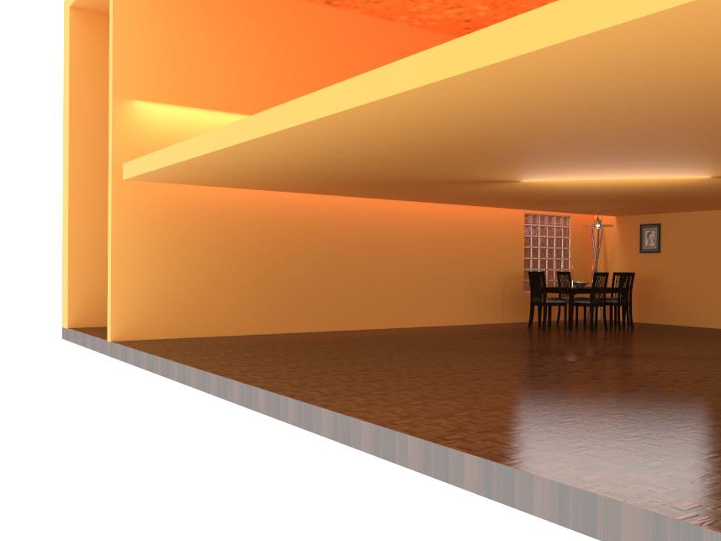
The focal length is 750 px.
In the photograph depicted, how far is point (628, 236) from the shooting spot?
1200 centimetres

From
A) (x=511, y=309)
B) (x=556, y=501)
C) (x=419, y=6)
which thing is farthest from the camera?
(x=511, y=309)

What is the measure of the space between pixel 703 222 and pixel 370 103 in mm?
8496

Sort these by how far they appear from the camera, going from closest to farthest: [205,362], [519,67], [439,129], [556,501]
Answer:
[556,501] → [519,67] → [439,129] → [205,362]

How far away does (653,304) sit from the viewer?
11.6 meters

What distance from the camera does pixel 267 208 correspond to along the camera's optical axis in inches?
361

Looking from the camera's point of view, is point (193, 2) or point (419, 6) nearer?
point (193, 2)

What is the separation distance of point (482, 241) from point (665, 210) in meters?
2.72

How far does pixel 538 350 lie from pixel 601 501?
4.98 metres

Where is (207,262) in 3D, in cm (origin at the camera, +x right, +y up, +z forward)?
(-179, 10, 875)

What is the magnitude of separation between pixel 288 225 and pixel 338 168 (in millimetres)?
2757

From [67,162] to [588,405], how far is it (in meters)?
7.80

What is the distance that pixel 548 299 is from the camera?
10.2m

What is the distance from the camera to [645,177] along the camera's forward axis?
23.0 ft

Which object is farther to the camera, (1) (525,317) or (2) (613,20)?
(1) (525,317)

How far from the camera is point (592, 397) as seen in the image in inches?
190

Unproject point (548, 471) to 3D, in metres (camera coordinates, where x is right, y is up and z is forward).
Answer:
(0.77, -0.82, 3.04)

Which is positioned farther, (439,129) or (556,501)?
(439,129)

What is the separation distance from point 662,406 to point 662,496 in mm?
1942

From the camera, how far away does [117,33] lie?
8160mm

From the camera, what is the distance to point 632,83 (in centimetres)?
352

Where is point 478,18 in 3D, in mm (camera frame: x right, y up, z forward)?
(1586, 3385, 10037)

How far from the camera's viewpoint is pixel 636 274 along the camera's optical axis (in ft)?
38.9
